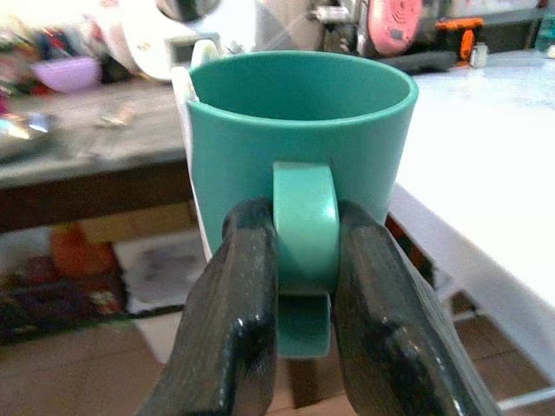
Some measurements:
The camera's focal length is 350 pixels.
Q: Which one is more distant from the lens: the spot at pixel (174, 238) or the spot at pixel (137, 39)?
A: spot at pixel (174, 238)
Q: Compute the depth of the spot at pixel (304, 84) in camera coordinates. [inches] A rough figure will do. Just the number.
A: 6
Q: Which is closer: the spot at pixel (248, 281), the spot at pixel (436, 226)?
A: spot at pixel (248, 281)
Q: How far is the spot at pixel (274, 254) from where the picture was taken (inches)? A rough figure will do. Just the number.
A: 3
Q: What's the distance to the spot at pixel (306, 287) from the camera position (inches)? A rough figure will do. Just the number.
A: 3
